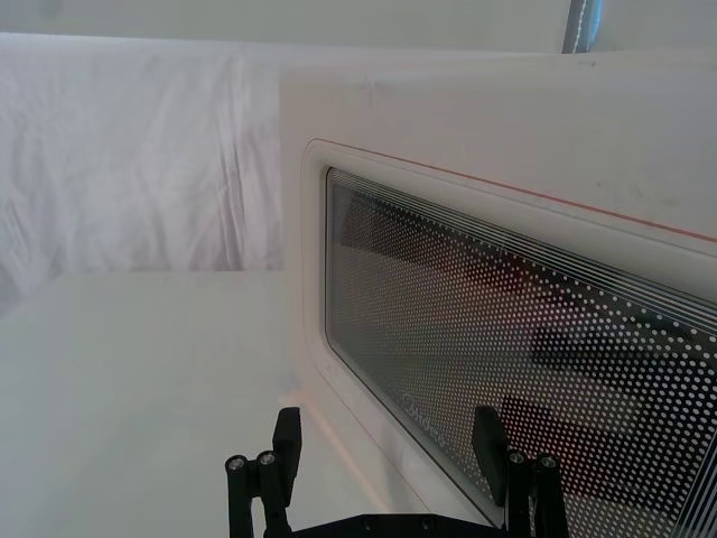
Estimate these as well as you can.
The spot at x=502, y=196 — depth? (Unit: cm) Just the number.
15.1
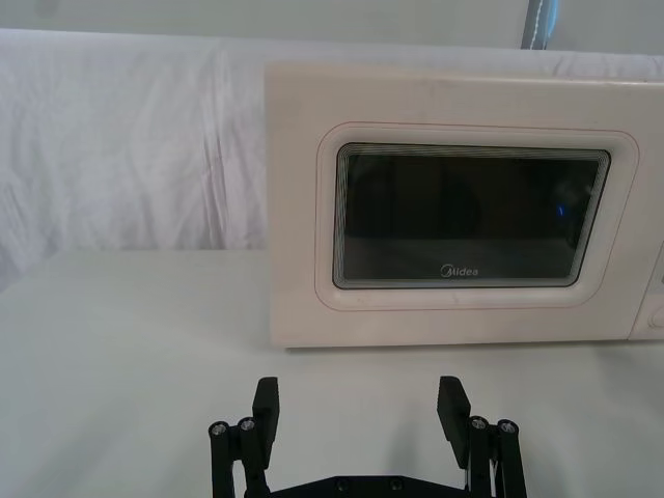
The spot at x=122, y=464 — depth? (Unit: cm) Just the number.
28.3
